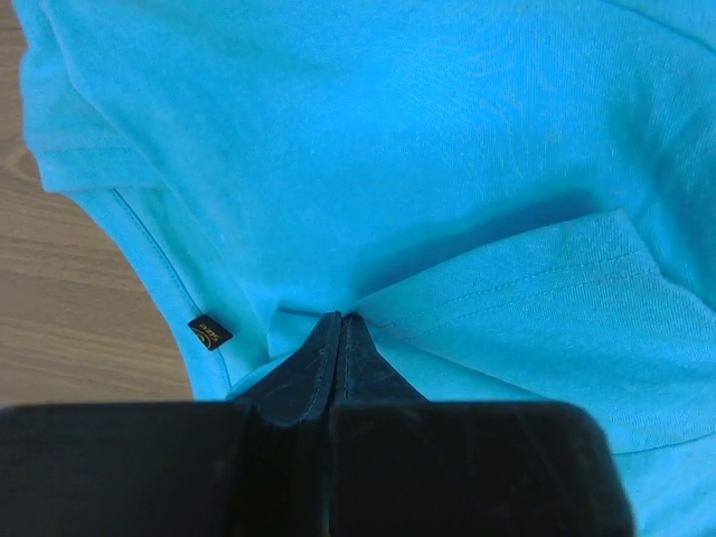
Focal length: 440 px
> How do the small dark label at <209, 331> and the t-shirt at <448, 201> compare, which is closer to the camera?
the t-shirt
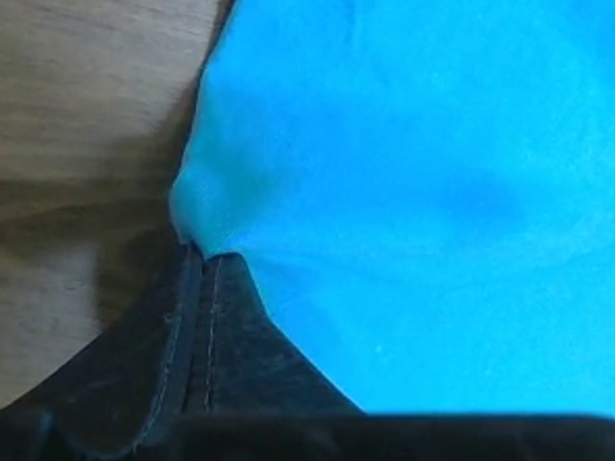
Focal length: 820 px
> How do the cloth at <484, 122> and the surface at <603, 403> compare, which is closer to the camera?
the cloth at <484, 122>
